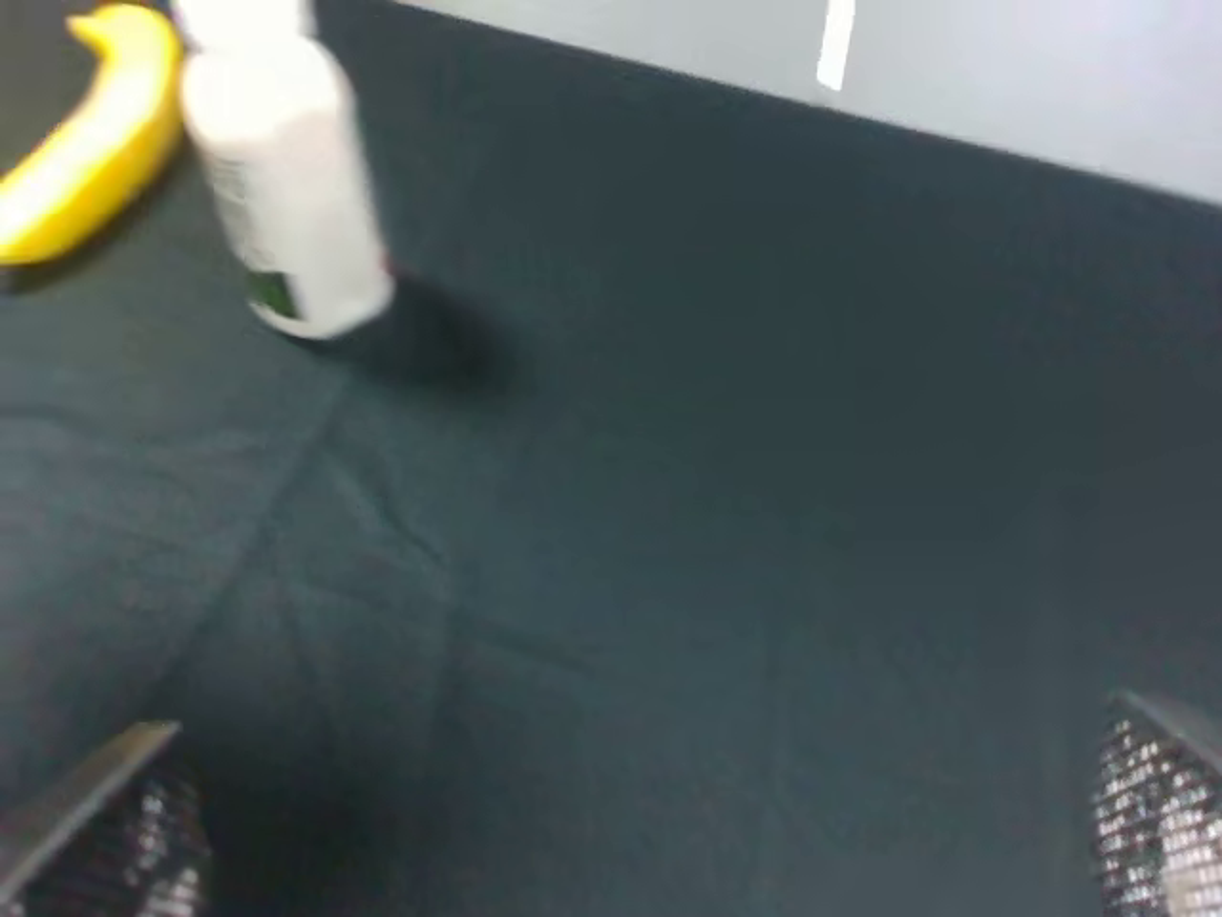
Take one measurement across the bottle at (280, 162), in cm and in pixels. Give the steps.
Real size ≈ 5.6 cm
Opposite edges: (208, 178), (359, 145)
Apparent size = √((359 - 208)² + (178 - 145)²) = 155 px
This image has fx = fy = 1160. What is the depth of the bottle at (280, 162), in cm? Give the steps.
Distance from the camera = focal length × real size / apparent size = 1160 × 5.6 / 155 = 41.9 cm
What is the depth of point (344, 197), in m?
0.441
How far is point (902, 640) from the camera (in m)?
0.436
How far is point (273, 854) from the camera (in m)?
0.374
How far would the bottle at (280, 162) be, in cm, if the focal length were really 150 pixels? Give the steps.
Distance from the camera = focal length × real size / apparent size = 150 × 5.6 / 155 = 5.4 cm
